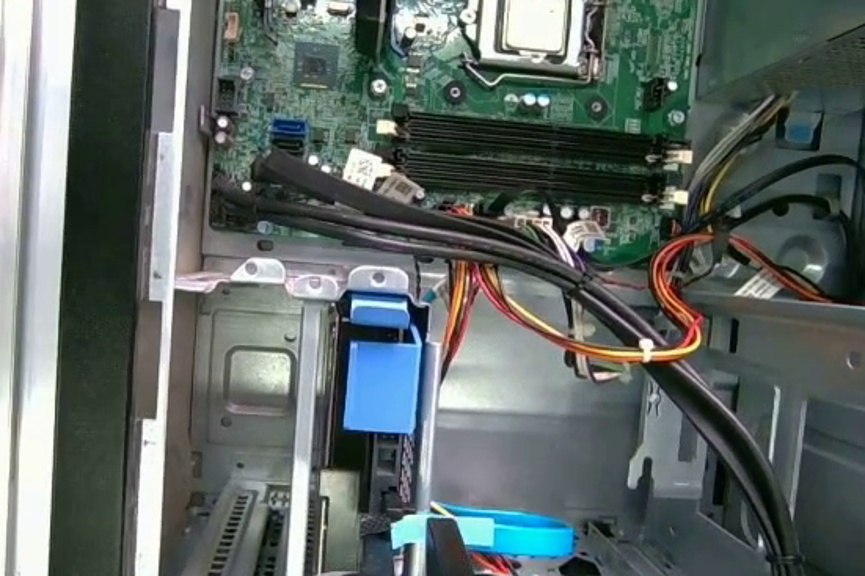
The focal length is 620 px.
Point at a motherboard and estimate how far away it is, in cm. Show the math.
Location: (492, 61)
Edges: (219, 54), (689, 89)
Apparent size = √((689 − 219)² + (89 − 54)²) = 471 px
Actual size ≈ 24.5 cm
Distance = focal length × actual size ÷ apparent size = 620 × 24.5 ÷ 471 = 32.3 cm
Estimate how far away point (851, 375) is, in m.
0.214
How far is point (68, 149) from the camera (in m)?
0.154
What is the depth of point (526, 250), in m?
0.260
